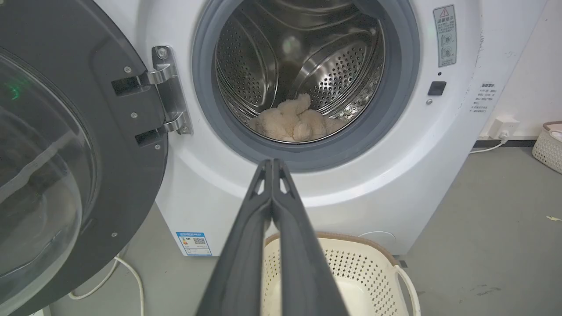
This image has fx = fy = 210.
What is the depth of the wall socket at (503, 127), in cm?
88.8
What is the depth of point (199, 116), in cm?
36.2
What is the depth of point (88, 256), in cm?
30.8
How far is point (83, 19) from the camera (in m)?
0.208
